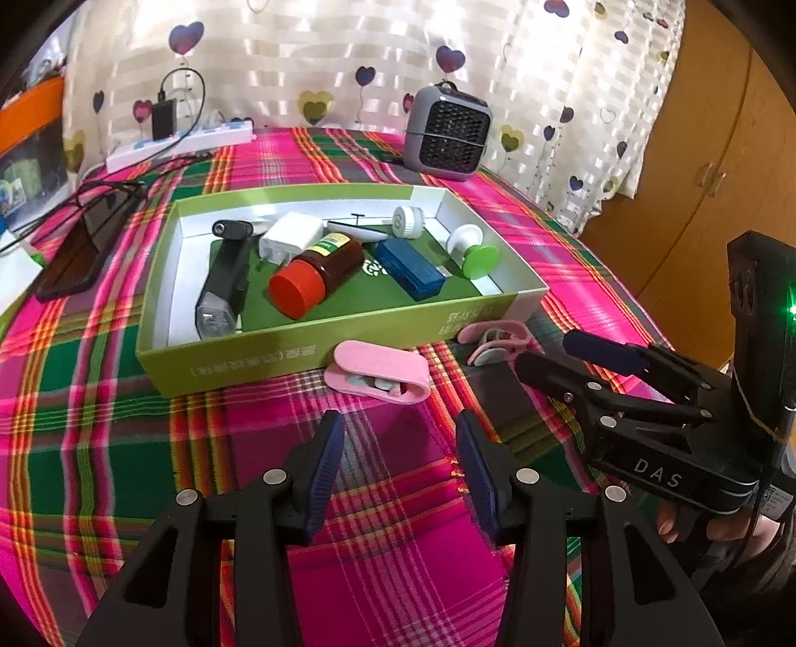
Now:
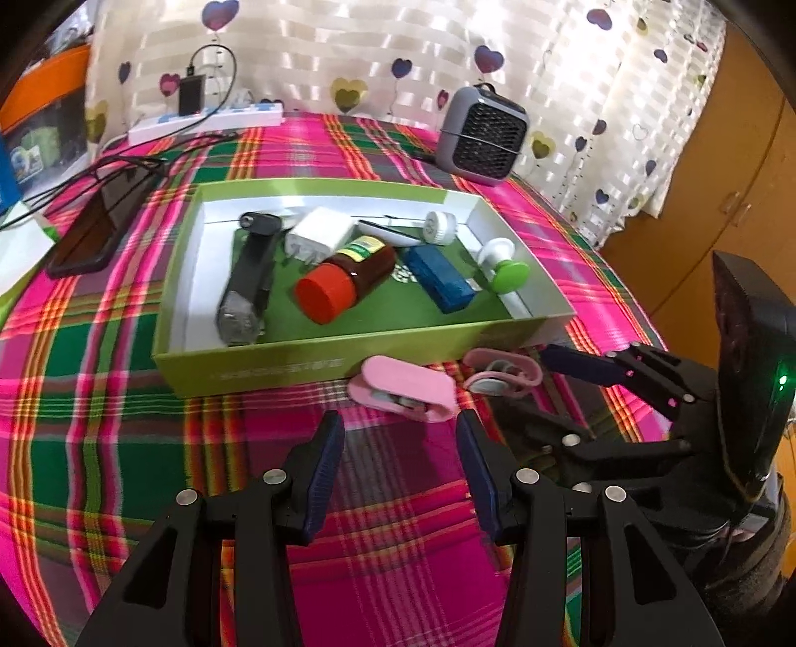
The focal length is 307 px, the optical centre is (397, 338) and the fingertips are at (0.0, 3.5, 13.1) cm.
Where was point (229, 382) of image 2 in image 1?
[209, 377]
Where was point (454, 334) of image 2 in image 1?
[422, 313]
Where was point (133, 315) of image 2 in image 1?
[120, 327]
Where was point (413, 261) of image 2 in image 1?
[383, 255]
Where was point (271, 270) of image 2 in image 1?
[246, 273]
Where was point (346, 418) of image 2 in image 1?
[325, 405]
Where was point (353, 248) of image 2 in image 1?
[320, 244]
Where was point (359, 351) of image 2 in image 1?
[331, 336]
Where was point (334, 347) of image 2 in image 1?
[305, 333]
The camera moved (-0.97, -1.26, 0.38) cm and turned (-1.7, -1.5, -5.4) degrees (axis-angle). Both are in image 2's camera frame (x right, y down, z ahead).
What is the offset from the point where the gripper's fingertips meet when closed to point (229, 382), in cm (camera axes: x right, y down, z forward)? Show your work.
In image 1: (209, 377)
Lens distortion: noticeable, but triangulation still works here
Without the rotation = (209, 377) rotated by (1.7, 1.5, 5.4) degrees = (218, 350)
Disparity in y = 350 - 382 = -32 px
Pixels from centre = 350 - 338 = 12 px
Depth = (focal length * move down - pixels from centre * move ahead) / disparity = (307 * (-1.26) - 12 * 0.38) / (-32) = (-386.82 - 4.56) / (-32) = -391.38 / (-32) = 12.2 cm
Right of the camera ≈ -7.5 cm
Down from the camera ≈ 2.0 cm
From the fingertips = (right, down, depth) - fingertips = (-7.5, 2.0, 12.2) - (0.0, 3.5, 13.1) = (-7.5, -1.5, -0.9) cm
Between the fingers? no
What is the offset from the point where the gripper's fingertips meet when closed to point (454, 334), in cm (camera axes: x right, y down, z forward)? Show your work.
In image 1: (422, 313)
Lens distortion: small
Without the rotation = (422, 313) rotated by (1.7, 1.5, 5.4) degrees = (433, 307)
Disparity in y = 307 - 334 = -27 px
Pixels from centre = 307 - 338 = -31 px
Depth = (focal length * move down - pixels from centre * move ahead) / disparity = (307 * (-1.26) - (-31) * 0.38) / (-27) = (-386.82 - (-11.78)) / (-27) = -375.04 / (-27) = 13.9 cm
Right of the camera = (x - centre x) * depth / focal length = (454 - 397) * 13.9 / 307 = 2.6 cm
Down from the camera = (y - centre y) * depth / focal length = (334 - 338) * 13.9 / 307 = -0.2 cm
From the fingertips = (right, down, depth) - fingertips = (2.6, -0.2, 13.9) - (0.0, 3.5, 13.1) = (2.6, -3.7, 0.8) cm
Between the fingers? no
